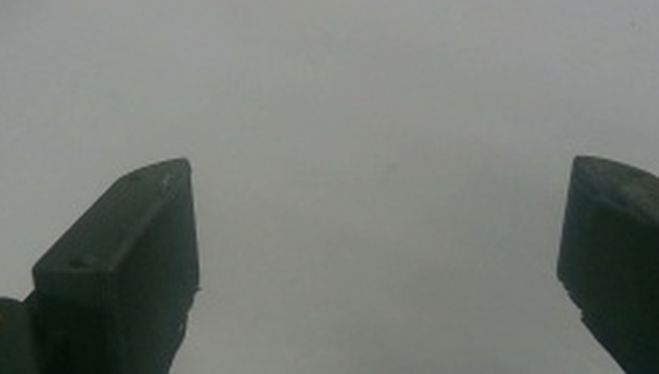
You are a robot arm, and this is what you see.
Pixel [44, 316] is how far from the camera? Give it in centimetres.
The depth is 7.0cm.
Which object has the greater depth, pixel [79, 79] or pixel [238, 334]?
Pixel [79, 79] is further away.
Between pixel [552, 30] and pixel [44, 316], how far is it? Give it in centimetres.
Straight line: 18.4cm.
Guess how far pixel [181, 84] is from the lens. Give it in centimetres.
The camera is 19.5cm from pixel [181, 84].
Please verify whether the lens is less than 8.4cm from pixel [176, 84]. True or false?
False.
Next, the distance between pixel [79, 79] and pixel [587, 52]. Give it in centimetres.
Approximately 17.1cm.
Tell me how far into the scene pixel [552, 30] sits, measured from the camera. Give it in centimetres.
20.0cm or so.
